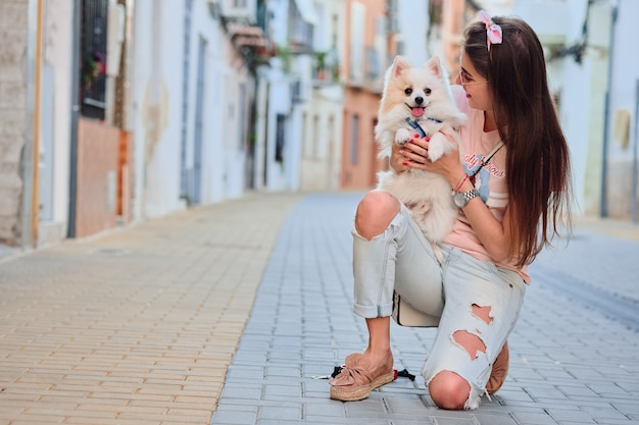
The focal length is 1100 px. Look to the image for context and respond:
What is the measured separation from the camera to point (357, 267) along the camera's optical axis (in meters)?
4.16

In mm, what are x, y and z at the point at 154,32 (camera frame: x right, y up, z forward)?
(-2478, 2716, 16484)

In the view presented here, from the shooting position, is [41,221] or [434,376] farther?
[41,221]

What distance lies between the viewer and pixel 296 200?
26.2 m

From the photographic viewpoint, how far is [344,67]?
149 ft

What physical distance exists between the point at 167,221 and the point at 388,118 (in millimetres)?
11259

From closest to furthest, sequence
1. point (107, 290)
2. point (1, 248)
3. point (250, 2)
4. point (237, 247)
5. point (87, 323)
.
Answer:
point (87, 323) → point (107, 290) → point (1, 248) → point (237, 247) → point (250, 2)

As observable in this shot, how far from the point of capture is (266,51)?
28938 mm

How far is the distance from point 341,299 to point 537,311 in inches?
52.4

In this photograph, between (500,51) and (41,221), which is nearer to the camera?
(500,51)

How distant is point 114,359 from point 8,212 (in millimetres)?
4837

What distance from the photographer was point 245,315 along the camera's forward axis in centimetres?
645

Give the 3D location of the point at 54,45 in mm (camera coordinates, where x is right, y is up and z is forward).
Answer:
(-2510, 1586, 10391)

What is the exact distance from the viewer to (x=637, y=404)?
14.6 ft

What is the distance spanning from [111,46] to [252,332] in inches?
302

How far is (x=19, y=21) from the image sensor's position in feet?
30.4

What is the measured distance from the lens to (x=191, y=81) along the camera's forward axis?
19.6 m

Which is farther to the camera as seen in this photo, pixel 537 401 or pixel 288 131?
pixel 288 131

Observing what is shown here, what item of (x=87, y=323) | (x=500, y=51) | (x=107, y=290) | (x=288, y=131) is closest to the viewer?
(x=500, y=51)

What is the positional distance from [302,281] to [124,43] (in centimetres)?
627

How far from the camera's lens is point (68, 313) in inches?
242

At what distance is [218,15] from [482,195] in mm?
19740

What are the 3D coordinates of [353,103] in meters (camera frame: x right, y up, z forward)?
(1.47, 4.69, 47.12)
